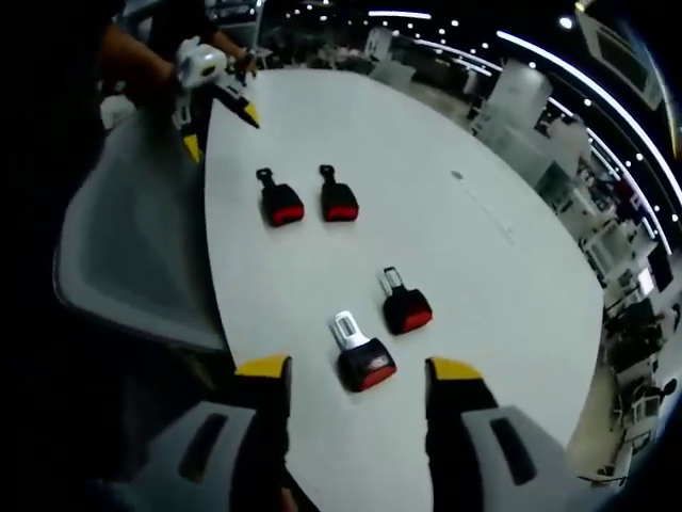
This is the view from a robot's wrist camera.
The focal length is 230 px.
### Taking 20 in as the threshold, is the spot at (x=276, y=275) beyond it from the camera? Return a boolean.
false

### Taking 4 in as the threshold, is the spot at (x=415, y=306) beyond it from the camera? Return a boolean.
true

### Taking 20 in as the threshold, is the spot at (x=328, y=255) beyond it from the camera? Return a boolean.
false

